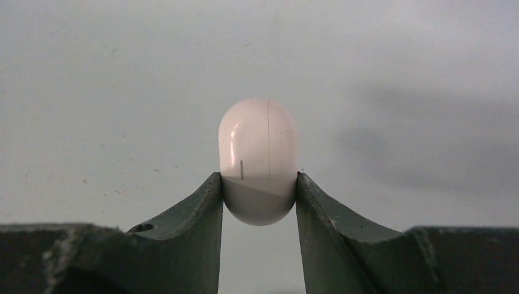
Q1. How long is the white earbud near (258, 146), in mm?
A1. approximately 64 mm

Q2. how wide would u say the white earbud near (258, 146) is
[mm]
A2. approximately 38 mm

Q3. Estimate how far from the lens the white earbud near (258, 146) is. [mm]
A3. approximately 122 mm

